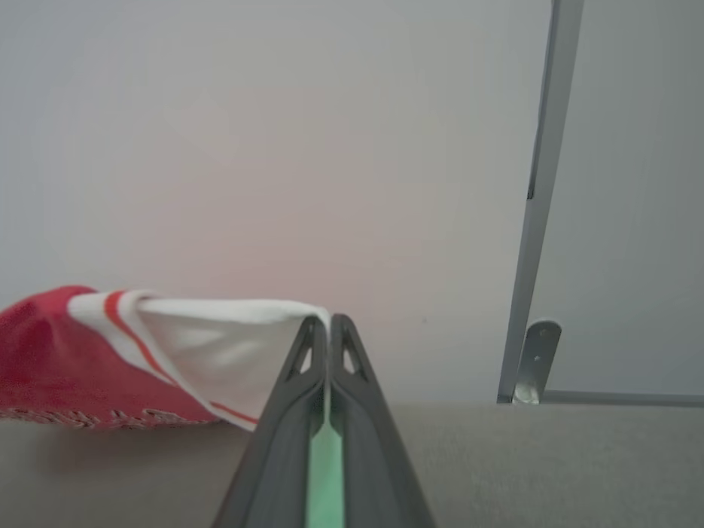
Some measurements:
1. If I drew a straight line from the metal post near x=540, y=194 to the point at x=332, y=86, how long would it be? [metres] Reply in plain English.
They're about 0.24 m apart.
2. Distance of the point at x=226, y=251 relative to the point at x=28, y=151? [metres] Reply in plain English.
Roughly 0.25 m in a straight line.
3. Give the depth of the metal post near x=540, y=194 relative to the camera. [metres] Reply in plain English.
Roughly 0.40 m.
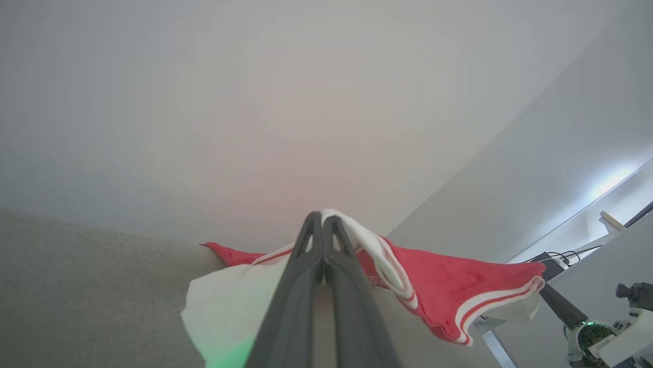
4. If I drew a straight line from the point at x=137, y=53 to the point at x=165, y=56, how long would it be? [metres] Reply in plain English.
They're about 0.03 m apart.
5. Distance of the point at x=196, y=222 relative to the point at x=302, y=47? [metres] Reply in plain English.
Roughly 0.34 m in a straight line.
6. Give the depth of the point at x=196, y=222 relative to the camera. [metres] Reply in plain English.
Roughly 0.45 m.
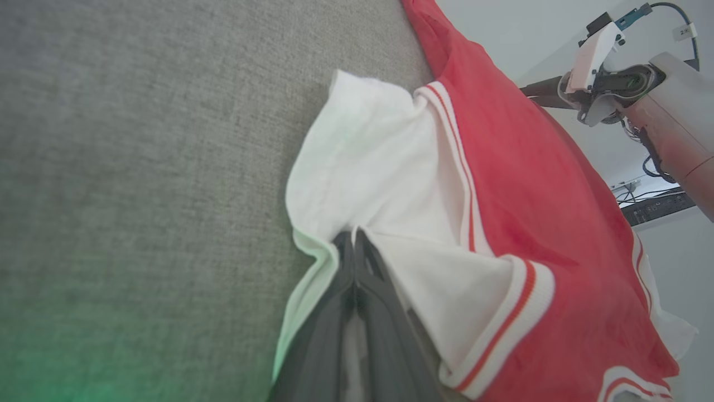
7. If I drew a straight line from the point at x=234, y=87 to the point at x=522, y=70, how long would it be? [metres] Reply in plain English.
They're about 0.70 m apart.
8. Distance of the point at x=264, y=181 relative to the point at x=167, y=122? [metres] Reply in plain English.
Roughly 0.03 m in a straight line.
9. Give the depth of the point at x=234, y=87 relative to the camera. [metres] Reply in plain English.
Roughly 0.08 m.
